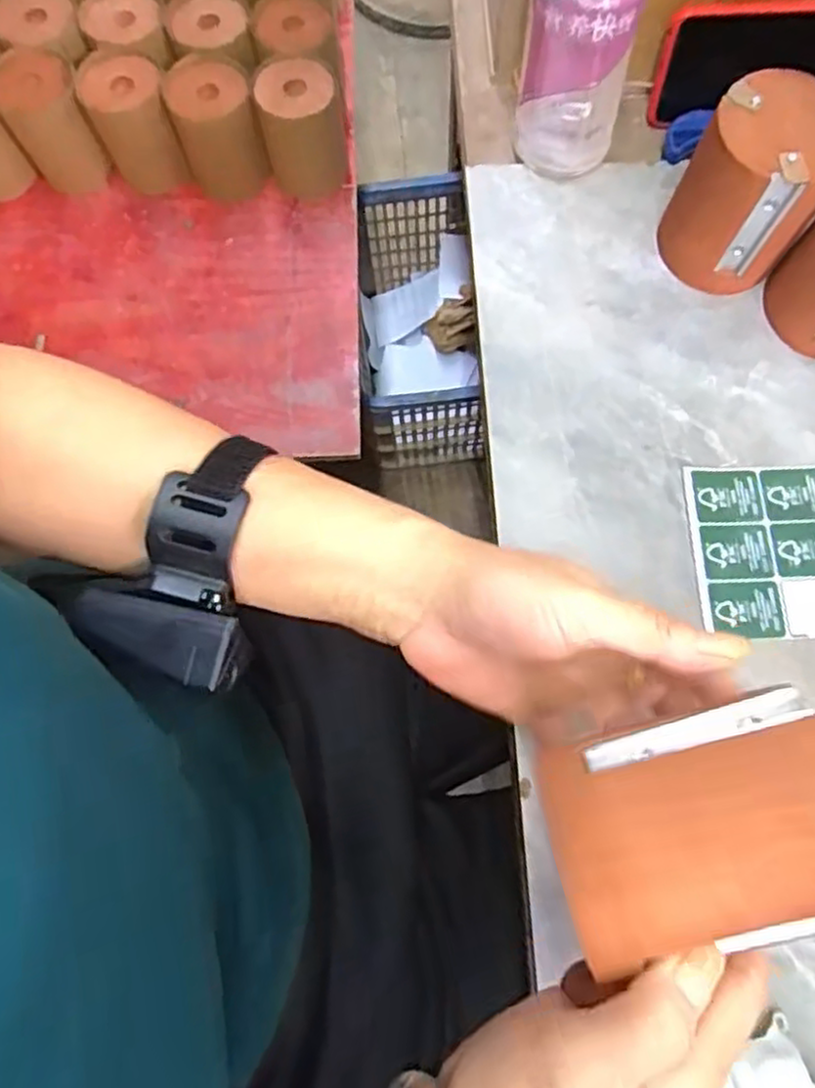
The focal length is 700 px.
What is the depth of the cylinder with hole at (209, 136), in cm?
75.2
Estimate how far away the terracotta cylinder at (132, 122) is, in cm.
74.5
